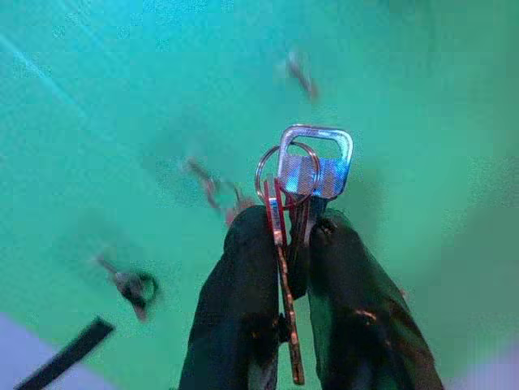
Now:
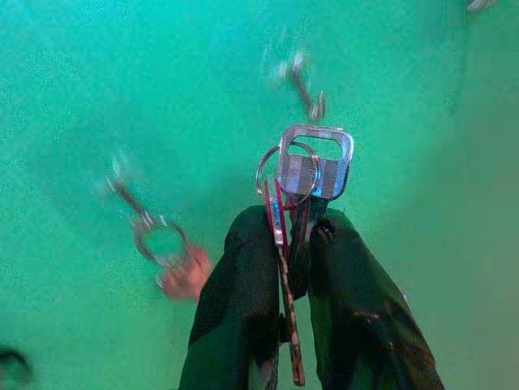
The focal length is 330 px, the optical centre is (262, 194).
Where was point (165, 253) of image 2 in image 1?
[225, 204]
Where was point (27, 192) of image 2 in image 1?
[139, 175]
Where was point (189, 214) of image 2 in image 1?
[239, 177]
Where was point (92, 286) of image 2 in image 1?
[184, 232]
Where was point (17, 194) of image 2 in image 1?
[134, 177]
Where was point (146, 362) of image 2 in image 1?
hidden
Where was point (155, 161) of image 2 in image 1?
[211, 143]
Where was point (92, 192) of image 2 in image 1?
[175, 170]
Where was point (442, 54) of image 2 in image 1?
out of view
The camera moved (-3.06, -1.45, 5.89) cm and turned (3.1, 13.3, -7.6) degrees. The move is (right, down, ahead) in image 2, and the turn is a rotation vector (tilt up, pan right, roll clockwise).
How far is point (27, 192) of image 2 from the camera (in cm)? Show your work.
Same point in image 1: (139, 175)
Lens distortion: small
Corrected for the turn = (139, 175) rotated by (-3.1, -13.3, 7.6) degrees = (45, 168)
Parallax in y = 168 - 192 = -24 px
Pixels from centre = 168 - 194 = -26 px
Depth = (focal length * move down - pixels from centre * move ahead) / parallax = (330 * (-1.45) - (-26) * 5.89) / (-24) = (-478.5 - (-153.14)) / (-24) = -325.36 / (-24) = 13.6 cm
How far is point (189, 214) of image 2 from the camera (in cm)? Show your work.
Same point in image 1: (239, 177)
Lens distortion: small
Corrected for the turn = (239, 177) rotated by (-3.1, -13.3, 7.6) degrees = (161, 186)
Parallax in x = 161 - 189 = -28 px
Pixels from centre = 161 - 262 = -101 px
Depth = (focal length * move right - pixels from centre * move ahead) / parallax = (330 * (-3.06) - (-101) * 5.89) / (-28) = (-1009.8 - (-594.89)) / (-28) = -414.91 / (-28) = 14.8 cm
